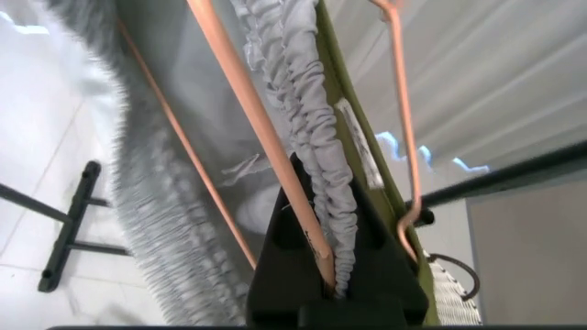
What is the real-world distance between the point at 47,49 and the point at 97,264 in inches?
33.02

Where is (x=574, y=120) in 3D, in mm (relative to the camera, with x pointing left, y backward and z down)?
(-1030, -1053, -153)

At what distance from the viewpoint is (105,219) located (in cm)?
98.9

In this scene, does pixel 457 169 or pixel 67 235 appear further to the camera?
pixel 457 169

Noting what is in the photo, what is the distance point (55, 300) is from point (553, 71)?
1624 millimetres

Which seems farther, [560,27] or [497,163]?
[497,163]

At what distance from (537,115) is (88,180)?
5.181 feet

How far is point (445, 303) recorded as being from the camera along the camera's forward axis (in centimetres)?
82.1

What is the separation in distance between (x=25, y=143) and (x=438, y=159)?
1.684 m

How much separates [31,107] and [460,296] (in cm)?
149.6

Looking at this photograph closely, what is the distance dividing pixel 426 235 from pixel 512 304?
41.3 centimetres

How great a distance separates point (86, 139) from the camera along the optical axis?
1.060 metres

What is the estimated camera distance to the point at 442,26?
810mm

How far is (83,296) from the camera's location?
35.45 inches

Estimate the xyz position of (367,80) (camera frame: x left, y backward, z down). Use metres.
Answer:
(-0.272, -1.041, -0.292)

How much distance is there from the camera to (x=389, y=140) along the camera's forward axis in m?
1.411

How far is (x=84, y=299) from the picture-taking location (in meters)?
0.899

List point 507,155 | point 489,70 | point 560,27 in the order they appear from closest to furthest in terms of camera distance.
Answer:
point 560,27
point 489,70
point 507,155

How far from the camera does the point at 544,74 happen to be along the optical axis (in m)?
0.865

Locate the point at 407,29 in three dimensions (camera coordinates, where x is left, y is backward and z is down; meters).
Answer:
(-0.333, -0.833, -0.377)

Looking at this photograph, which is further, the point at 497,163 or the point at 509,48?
the point at 497,163

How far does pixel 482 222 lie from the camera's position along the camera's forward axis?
4.569 ft

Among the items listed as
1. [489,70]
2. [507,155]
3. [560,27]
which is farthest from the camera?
[507,155]
